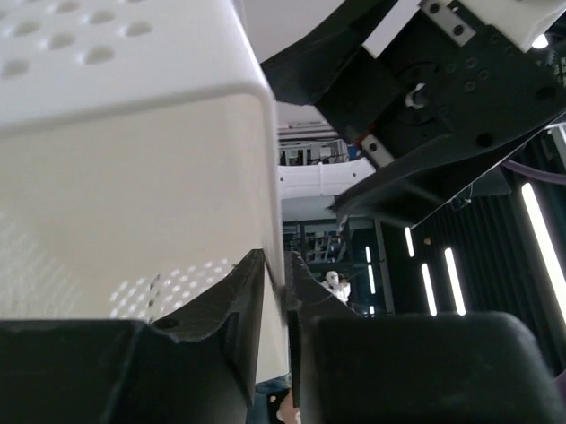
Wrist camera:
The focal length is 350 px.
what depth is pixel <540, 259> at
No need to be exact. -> Approximately 108 in.
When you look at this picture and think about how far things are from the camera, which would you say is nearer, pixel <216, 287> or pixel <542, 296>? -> Pixel <216, 287>.
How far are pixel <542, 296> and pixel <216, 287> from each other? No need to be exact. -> Approximately 133 in.
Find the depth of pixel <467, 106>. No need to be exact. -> Approximately 8 in.
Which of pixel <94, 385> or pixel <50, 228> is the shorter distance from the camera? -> Pixel <94, 385>.
